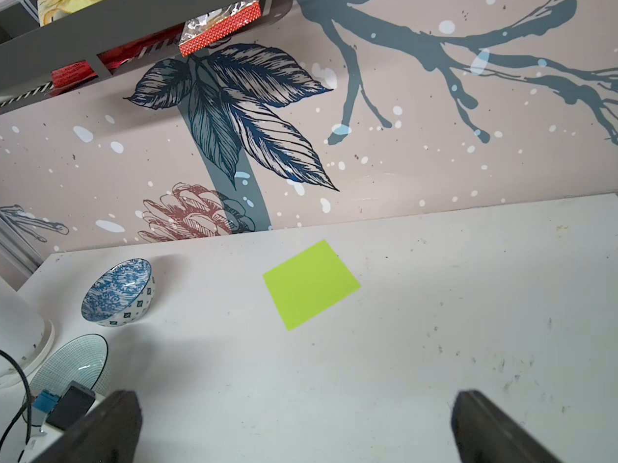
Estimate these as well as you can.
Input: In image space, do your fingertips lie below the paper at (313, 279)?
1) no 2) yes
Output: 2) yes
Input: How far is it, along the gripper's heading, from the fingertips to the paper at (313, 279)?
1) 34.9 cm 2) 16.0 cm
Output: 1) 34.9 cm
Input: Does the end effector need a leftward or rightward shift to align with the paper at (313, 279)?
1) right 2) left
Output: 1) right
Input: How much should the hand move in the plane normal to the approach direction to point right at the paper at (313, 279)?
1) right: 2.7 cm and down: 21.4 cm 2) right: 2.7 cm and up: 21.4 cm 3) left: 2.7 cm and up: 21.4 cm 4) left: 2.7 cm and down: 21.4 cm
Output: 1) right: 2.7 cm and down: 21.4 cm
